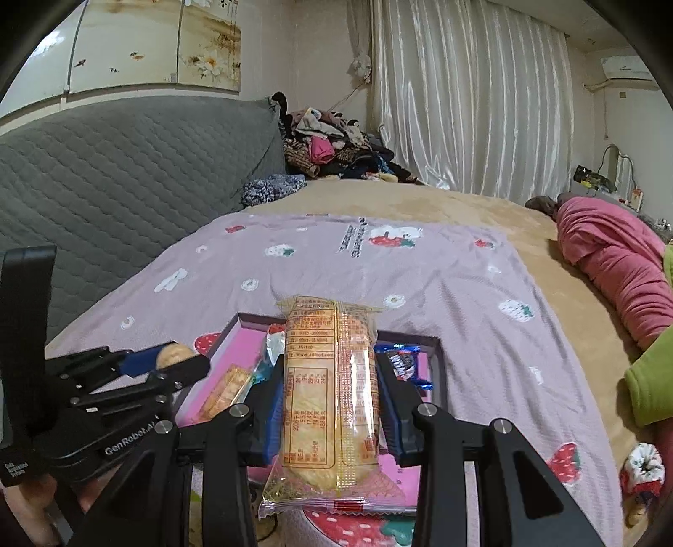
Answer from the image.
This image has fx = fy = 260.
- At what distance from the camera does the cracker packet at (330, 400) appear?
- 9.2 centimetres.
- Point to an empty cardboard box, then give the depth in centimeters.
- There isn't an empty cardboard box in this view.
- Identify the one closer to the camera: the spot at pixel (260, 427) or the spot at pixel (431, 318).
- The spot at pixel (260, 427).
